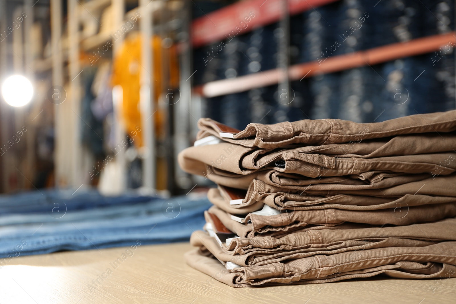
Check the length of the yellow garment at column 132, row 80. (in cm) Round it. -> 66 centimetres.
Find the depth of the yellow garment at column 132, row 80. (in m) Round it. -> Depth: 3.82 metres.
